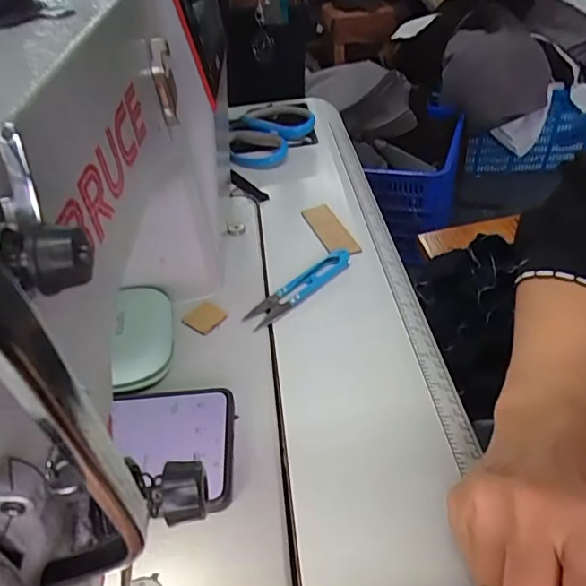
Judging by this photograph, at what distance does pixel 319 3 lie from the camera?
8.615 feet

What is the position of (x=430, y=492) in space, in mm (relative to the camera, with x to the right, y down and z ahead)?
(73, 105, 278)

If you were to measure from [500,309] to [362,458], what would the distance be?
40.7 cm

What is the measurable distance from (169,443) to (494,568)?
18.0cm

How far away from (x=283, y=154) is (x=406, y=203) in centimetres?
96.3

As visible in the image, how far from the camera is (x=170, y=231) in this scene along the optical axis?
363 millimetres

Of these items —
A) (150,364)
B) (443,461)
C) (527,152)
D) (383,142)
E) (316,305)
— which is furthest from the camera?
(527,152)

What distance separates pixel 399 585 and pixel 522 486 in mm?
83

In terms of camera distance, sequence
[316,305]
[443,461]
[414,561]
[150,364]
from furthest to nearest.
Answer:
[316,305] > [150,364] > [443,461] > [414,561]

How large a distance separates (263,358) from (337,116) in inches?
14.97

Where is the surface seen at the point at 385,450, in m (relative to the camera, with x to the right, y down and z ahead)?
(0.052, 0.088, 0.296)

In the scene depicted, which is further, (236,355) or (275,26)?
(275,26)

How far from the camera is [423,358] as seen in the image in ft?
1.16

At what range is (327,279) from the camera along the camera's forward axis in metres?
0.41

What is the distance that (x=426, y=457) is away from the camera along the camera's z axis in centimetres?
29.2

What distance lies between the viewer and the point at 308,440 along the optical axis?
0.30 meters

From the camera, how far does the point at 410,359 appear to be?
347 mm

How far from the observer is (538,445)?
238 millimetres

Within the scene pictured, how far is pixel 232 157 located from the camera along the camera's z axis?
57.1 cm

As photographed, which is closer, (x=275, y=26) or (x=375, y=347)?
(x=375, y=347)

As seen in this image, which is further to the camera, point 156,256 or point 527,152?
point 527,152

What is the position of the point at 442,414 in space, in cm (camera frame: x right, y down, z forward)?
(9.0, 7.3, 31.9)
